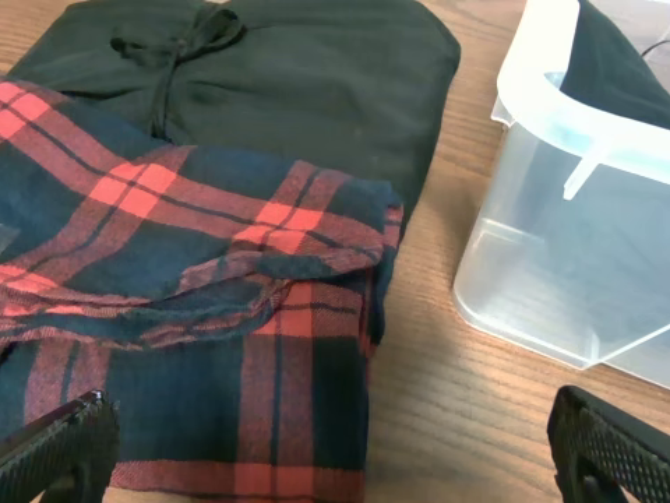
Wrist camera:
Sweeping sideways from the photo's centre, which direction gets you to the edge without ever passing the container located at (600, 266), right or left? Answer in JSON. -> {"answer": "left"}
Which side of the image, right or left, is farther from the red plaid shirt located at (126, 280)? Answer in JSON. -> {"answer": "right"}
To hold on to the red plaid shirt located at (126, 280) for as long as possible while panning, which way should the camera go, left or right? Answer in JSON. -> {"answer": "left"}
